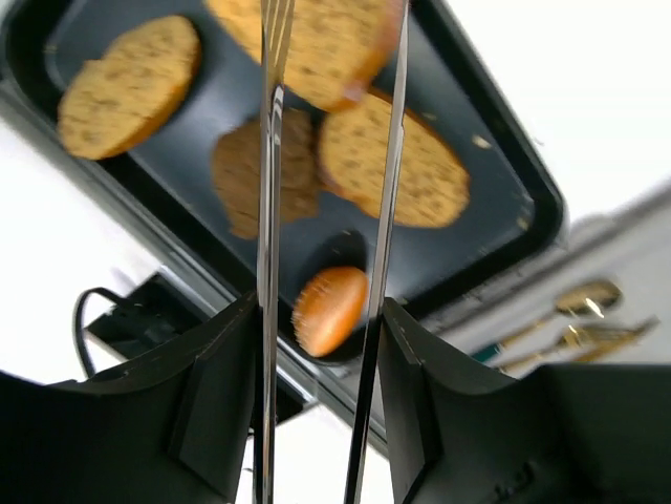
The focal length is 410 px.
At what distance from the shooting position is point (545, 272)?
31.1 centimetres

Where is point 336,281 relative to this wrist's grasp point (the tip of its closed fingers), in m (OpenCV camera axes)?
(0.006, 0.003, 0.157)

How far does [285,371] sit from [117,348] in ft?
0.537

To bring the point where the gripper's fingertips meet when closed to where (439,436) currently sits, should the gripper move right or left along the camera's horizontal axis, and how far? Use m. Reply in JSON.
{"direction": "right", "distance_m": 0.020}

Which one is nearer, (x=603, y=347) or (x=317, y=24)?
(x=317, y=24)

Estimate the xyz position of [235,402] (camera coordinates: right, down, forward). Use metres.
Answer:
(-0.027, 0.039, 0.109)

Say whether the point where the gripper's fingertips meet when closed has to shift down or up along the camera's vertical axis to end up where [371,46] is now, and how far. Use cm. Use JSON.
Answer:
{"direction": "up", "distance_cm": 12.7}

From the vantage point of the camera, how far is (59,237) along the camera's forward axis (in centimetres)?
33.5

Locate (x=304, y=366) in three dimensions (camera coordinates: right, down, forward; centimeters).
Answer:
(-3.0, 10.8, 40.2)

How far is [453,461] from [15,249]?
408 mm

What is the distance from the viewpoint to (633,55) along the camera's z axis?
249 mm

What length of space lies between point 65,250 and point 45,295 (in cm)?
6.1

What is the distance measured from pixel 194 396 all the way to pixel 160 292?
306mm

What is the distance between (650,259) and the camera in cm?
30.2

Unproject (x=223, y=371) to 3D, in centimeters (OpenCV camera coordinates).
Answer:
(-2.7, 2.8, 9.9)

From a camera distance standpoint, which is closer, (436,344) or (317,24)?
(436,344)

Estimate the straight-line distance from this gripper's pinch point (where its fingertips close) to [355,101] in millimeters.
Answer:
145

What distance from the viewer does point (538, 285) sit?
12.24 inches

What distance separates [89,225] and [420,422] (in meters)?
0.338

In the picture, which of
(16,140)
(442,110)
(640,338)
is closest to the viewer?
(442,110)

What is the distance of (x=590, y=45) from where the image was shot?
0.248 metres

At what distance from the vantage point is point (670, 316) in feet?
1.093

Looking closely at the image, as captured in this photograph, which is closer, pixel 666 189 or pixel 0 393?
pixel 0 393

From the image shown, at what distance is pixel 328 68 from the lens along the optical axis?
0.226m

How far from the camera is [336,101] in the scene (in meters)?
0.232

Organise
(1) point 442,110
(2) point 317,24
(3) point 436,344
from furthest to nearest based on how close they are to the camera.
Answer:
(1) point 442,110, (2) point 317,24, (3) point 436,344

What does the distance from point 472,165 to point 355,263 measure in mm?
115
